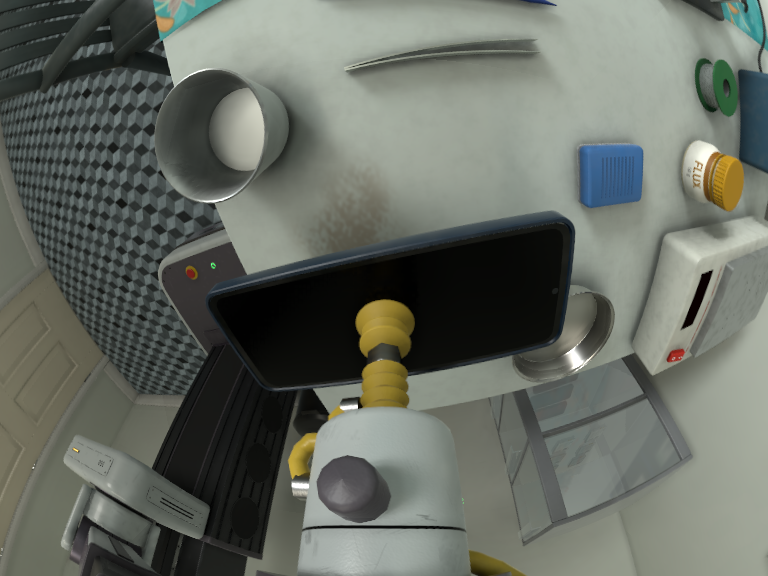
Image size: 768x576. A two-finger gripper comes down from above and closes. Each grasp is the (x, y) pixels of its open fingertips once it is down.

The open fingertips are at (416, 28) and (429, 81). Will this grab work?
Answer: Yes

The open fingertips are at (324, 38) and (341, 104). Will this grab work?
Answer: No

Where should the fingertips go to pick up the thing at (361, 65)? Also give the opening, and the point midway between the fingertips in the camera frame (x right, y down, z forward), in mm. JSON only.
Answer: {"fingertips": [[436, 30], [448, 74]], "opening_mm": 30, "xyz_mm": [34, -138, 130]}

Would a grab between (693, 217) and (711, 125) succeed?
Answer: Yes

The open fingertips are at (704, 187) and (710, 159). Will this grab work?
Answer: No

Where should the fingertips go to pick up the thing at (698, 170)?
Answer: [[699, 212], [713, 134]]

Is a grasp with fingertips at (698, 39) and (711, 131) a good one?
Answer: Yes

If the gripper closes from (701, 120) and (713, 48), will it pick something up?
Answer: Yes

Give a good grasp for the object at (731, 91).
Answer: [[705, 47], [714, 123]]

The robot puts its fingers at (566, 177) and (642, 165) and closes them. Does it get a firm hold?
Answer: Yes

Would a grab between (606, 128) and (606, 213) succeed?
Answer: Yes

